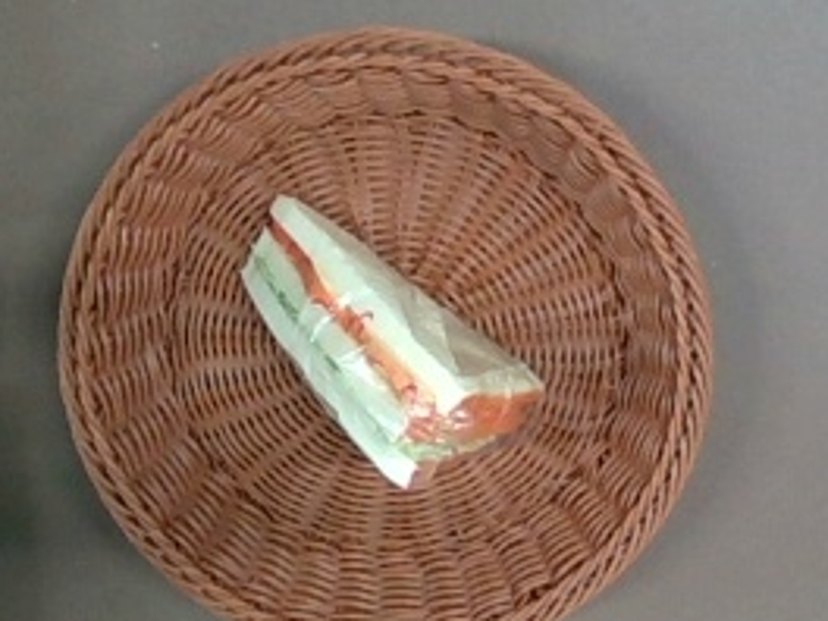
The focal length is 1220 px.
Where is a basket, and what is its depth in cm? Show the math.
Pixel: (155, 459)
Opposite edges: (58, 345), (710, 345)
Size in the image = 710 - 58 = 652 px
True size ≈ 29.6 cm
Distance from the camera = focal length × true size / size in the image = 1220 × 29.6 / 652 = 55.4 cm
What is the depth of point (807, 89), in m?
0.591
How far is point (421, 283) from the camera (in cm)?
59.2
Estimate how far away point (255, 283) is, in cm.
56.9
